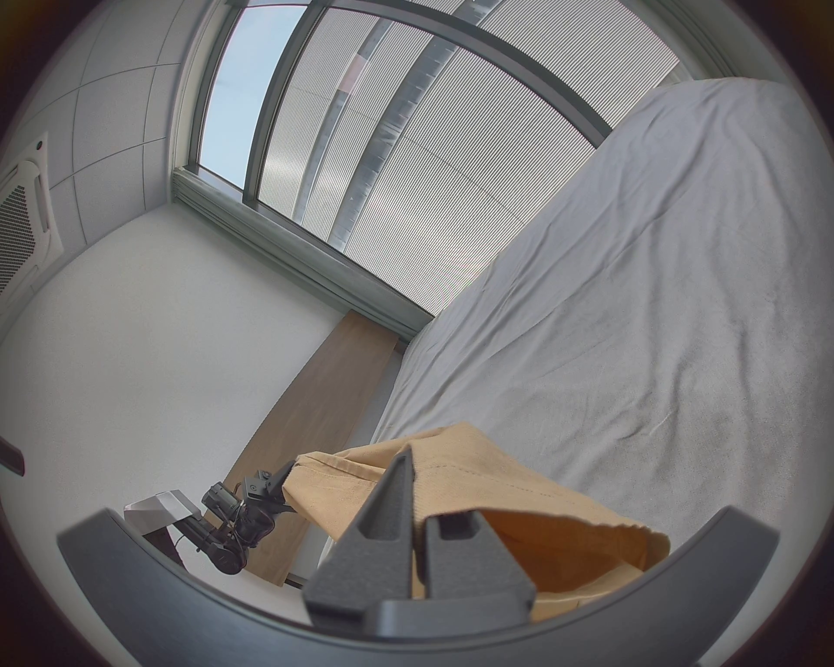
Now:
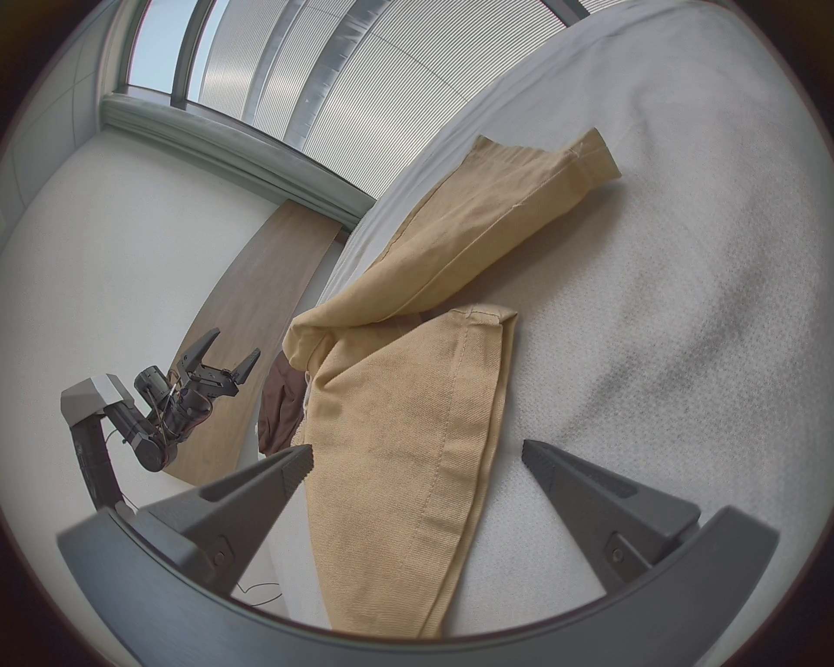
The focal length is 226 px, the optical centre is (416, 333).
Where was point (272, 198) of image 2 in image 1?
[336, 307]
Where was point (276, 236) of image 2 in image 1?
[342, 346]
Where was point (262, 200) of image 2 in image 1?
[328, 308]
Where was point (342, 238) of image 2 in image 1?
[400, 348]
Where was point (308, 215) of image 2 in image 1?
[370, 326]
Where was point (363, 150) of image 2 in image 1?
[421, 272]
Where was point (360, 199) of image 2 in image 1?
[418, 315]
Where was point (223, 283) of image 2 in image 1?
[294, 388]
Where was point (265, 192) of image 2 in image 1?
[331, 301]
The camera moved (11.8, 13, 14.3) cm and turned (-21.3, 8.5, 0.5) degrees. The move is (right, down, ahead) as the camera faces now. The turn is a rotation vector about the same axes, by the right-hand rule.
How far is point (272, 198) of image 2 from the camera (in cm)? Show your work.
Same point in image 1: (336, 307)
Lens distortion: too large to triangulate
Depth by eye ≈ 112.2 cm
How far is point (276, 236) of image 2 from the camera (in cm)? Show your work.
Same point in image 1: (342, 346)
Lens distortion: too large to triangulate
Depth by eye ≈ 103.7 cm
